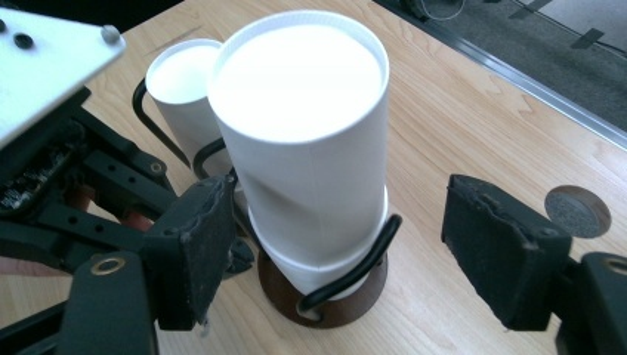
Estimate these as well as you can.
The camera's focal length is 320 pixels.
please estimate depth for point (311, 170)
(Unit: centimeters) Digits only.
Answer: 11.0
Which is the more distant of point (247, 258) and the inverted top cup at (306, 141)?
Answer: point (247, 258)
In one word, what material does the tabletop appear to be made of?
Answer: Wood
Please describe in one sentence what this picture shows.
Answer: A black gripper is open around a white cup-like object in a holder with dark curved arms, with a similar white object standing behind it on a table.
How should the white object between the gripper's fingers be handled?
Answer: It should be gripped gently around its sides and lifted straight up, clear of the curved arms.
